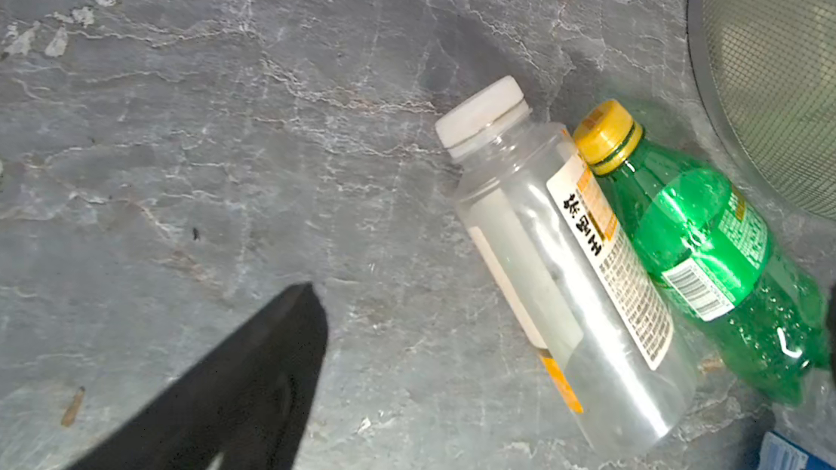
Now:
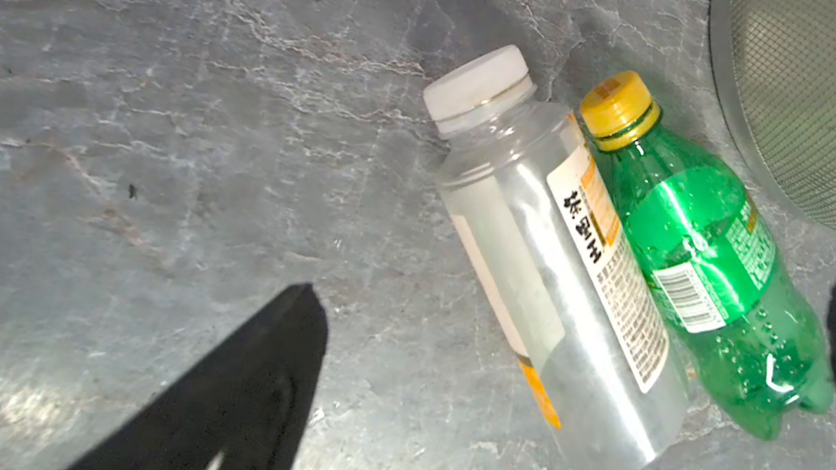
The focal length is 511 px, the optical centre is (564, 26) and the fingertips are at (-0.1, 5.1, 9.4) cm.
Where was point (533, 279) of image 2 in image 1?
[543, 276]
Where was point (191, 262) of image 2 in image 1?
[247, 292]
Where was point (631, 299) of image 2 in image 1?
[633, 287]
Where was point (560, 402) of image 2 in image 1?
[582, 392]
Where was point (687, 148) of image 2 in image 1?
[677, 157]
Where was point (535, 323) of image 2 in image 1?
[552, 320]
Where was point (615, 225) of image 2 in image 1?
[612, 222]
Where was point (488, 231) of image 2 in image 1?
[500, 238]
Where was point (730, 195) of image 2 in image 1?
[718, 190]
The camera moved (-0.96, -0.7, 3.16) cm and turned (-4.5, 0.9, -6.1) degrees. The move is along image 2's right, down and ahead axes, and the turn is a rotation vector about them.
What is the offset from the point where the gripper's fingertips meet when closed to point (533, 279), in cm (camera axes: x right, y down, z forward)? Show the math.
In image 1: (543, 276)
Lens distortion: small
With the camera's turn undone = (543, 276) rotated by (4.5, -0.9, 6.1) degrees = (512, 224)
Shift in y = 224 - 279 = -55 px
Pixels from centre = 224 - 26 = 198 px
Depth = (focal length × move down - pixels from centre × move ahead) / shift = (511 × (-0.7) - 198 × 3.16) / (-55) = (-357.7 - 625.68) / (-55) = -983.38 / (-55) = 17.9 cm
Right of the camera ≈ -1.1 cm
Down from the camera ≈ 8.3 cm
Offset = (right, down, depth) - fingertips = (-1.1, 8.3, 17.9) - (-0.1, 5.1, 9.4) = (-1.0, 3.2, 8.5) cm
Would the fingertips close on that exact spot? no
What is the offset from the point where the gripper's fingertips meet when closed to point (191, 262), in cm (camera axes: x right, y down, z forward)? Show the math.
In image 1: (247, 292)
Lens distortion: small
With the camera's turn undone = (247, 292) rotated by (4.5, -0.9, 6.1) degrees = (223, 211)
Shift in y = 211 - 262 = -51 px
Pixels from centre = 211 - 26 = 185 px
Depth = (focal length × move down - pixels from centre × move ahead) / shift = (511 × (-0.7) - 185 × 3.16) / (-51) = (-357.7 - 584.6) / (-51) = -942.3 / (-51) = 18.5 cm
Right of the camera ≈ -13.6 cm
Down from the camera ≈ 8.0 cm
Offset = (right, down, depth) - fingertips = (-13.6, 8.0, 18.5) - (-0.1, 5.1, 9.4) = (-13.5, 2.9, 9.1) cm
Would the fingertips close on that exact spot? no
